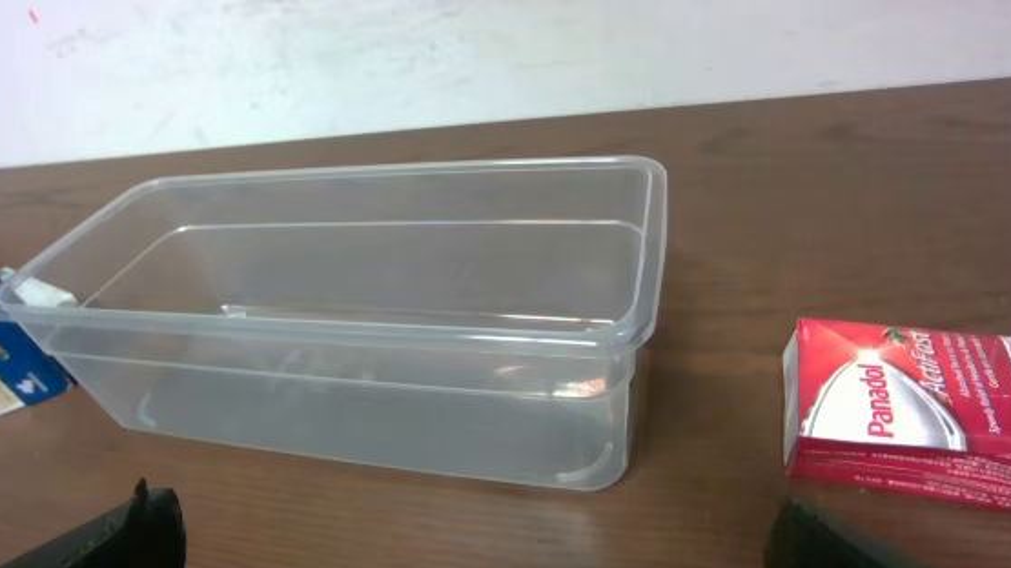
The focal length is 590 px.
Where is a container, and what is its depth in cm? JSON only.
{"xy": [334, 381], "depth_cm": 23.5}
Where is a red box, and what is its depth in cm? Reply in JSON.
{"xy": [926, 419], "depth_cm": 21.6}
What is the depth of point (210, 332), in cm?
23.2
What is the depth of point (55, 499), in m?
0.311
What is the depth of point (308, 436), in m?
0.279
